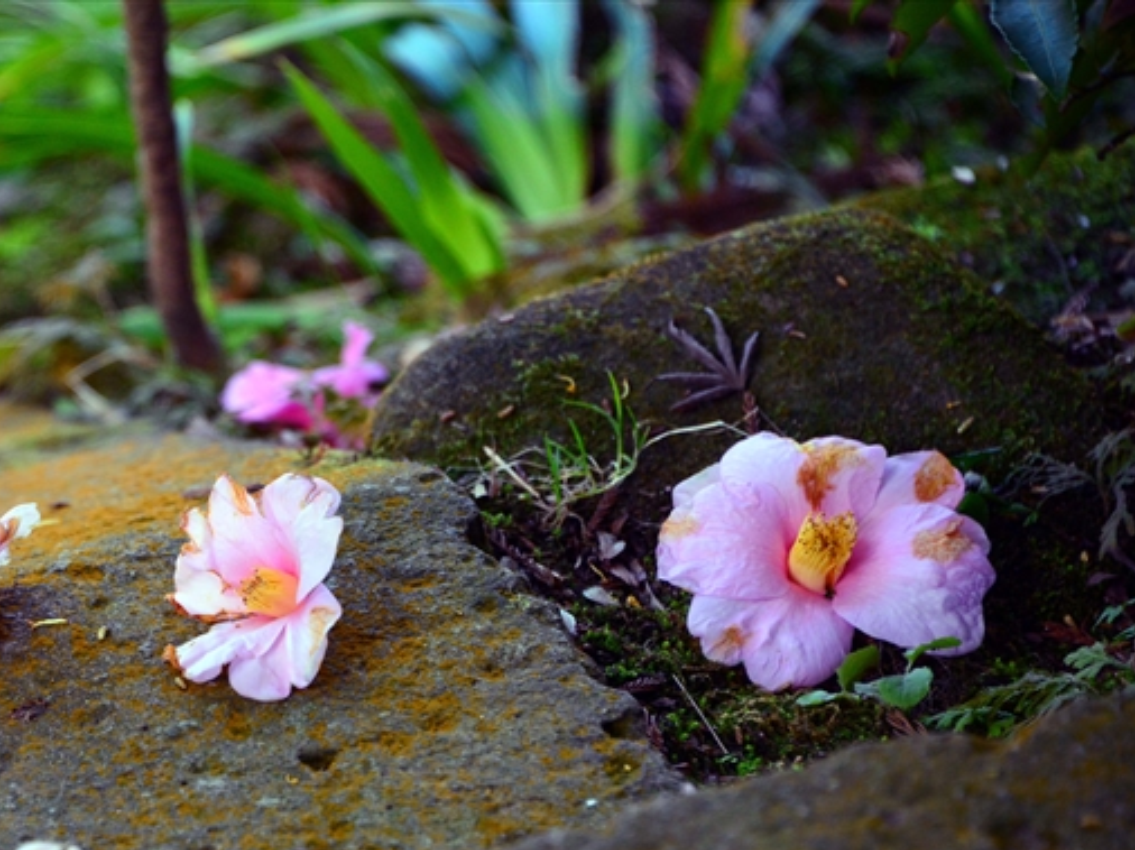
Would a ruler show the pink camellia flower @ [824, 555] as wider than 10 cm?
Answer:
no
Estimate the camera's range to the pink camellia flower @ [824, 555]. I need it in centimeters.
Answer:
58.1
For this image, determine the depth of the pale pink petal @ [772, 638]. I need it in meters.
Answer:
0.582
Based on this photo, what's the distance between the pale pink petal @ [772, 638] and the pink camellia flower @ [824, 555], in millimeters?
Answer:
24
